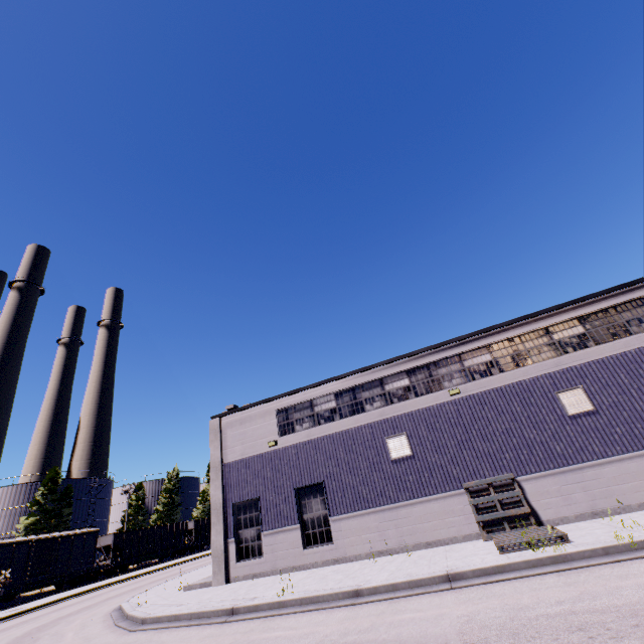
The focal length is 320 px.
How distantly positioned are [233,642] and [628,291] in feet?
62.0

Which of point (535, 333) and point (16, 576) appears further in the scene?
point (16, 576)

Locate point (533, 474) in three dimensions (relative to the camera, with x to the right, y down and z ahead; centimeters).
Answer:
(822, 592, 1250)

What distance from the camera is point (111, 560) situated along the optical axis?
3594 centimetres

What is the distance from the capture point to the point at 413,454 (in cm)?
1430

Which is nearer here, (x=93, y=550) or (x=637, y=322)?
(x=637, y=322)

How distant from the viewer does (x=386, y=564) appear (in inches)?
459

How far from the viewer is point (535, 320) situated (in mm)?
14719

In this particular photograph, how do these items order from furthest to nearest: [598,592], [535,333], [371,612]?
[535,333]
[371,612]
[598,592]

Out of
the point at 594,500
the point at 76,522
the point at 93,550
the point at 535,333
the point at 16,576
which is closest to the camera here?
the point at 594,500

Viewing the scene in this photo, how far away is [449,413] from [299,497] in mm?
8132

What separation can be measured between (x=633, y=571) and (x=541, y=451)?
20.0 ft

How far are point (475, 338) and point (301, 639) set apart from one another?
12905mm

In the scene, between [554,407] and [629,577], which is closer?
[629,577]

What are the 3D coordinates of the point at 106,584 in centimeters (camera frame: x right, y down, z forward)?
(-1910, 2320, 2850)

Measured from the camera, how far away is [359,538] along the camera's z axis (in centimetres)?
1373

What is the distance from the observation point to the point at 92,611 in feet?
58.3

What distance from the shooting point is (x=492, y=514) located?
1205cm

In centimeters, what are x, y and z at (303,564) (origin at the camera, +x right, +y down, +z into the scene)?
(-82, 1061, 1412)

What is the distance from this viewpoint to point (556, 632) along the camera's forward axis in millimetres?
5207

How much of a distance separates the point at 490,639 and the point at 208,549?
186 ft

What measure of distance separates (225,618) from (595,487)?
44.0ft

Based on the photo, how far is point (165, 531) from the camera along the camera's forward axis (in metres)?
43.4
